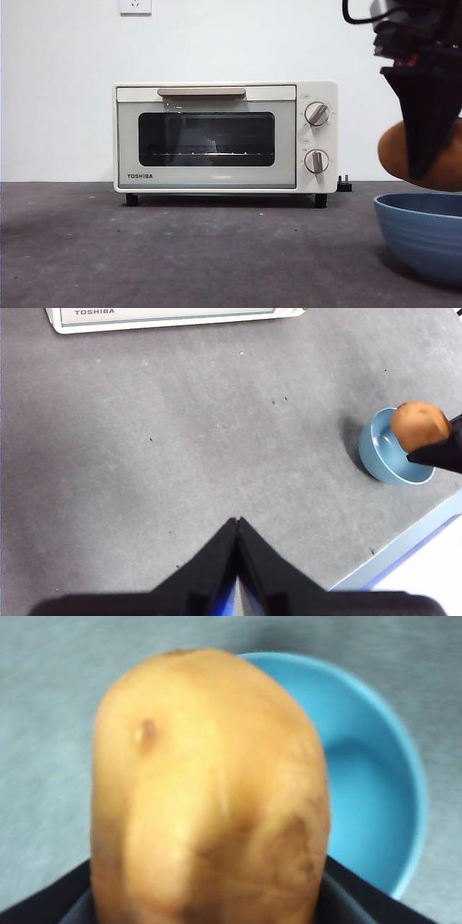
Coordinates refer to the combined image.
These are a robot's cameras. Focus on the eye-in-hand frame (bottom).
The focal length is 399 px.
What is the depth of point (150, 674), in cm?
8.3
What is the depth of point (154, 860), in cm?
7.1
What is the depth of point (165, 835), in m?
0.070
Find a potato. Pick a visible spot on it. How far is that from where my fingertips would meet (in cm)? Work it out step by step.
Where the fingertips would meet: at (215, 848), depth ≈ 13.4 cm
Potato: at (209, 817), depth ≈ 7.0 cm
Forward = object depth - fingertip depth = 7.0 - 13.4 = -6.4 cm
Right of the fingertips ≈ -0.1 cm
Down from the fingertips ≈ -1.8 cm
Straight-line distance = √(forward² + right² + down²) = √((-6.4)² + (-0.1)² + (-1.8)²) = 6.6 cm
